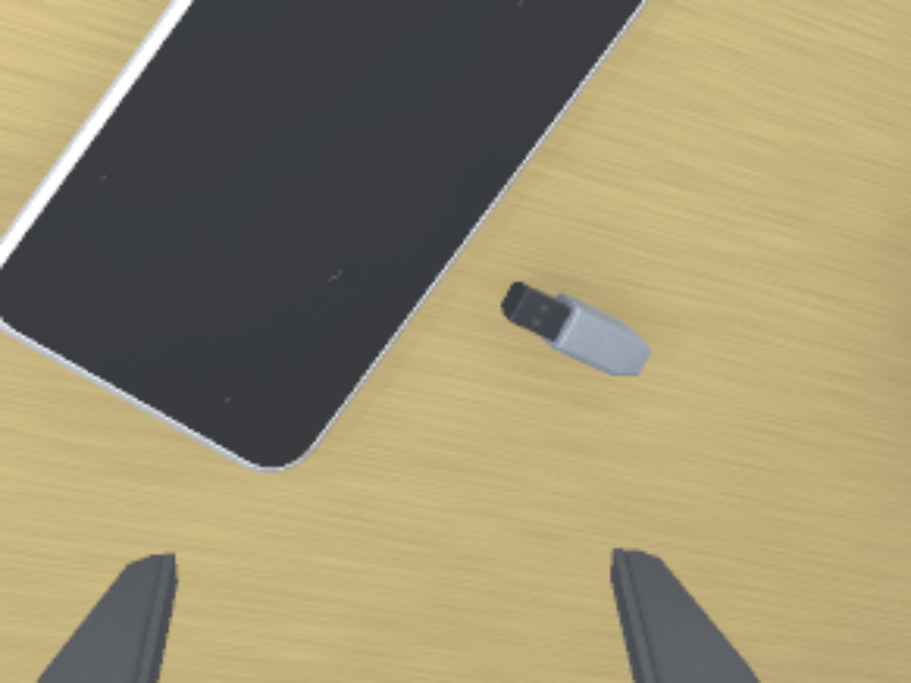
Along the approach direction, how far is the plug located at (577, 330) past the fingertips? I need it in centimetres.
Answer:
12.3 centimeters
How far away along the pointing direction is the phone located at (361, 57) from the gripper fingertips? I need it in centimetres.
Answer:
12.6 centimeters
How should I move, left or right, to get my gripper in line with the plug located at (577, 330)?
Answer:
Right
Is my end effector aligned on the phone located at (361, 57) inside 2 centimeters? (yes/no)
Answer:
Yes
